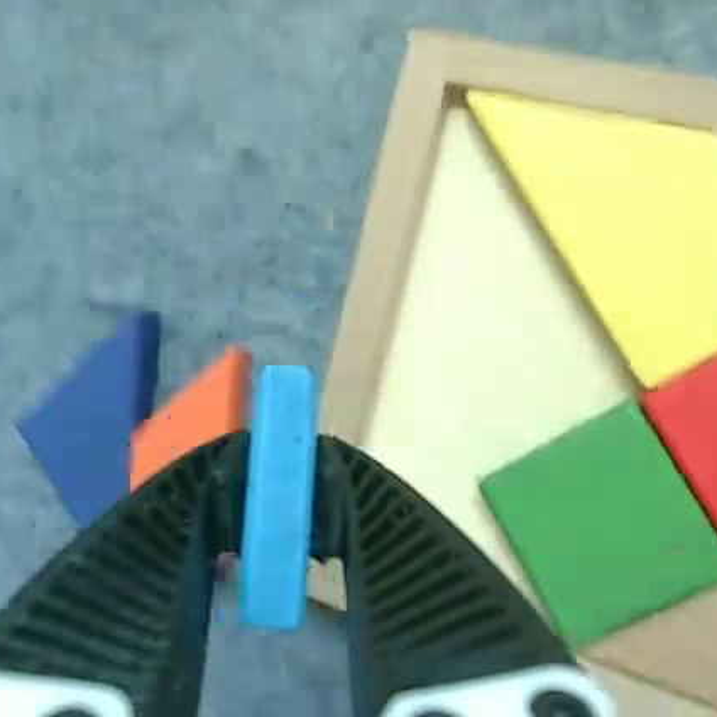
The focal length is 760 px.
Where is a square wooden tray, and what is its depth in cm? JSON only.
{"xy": [384, 225], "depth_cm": 16.7}
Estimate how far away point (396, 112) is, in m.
0.167
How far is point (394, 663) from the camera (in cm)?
8.1
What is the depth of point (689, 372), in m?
0.145
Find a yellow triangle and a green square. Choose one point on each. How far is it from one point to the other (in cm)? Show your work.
Yellow triangle: at (678, 225), depth ~ 14.7 cm
Green square: at (607, 521), depth ~ 14.9 cm
Gap in the image plane ~ 5.9 cm
Depth gap = 14.9 - 14.7 = 0.2 cm
Total distance = sqrt(gap in the image plane**2 + depth gap**2) = sqrt(5.9**2 + 0.2**2) = 5.9 cm
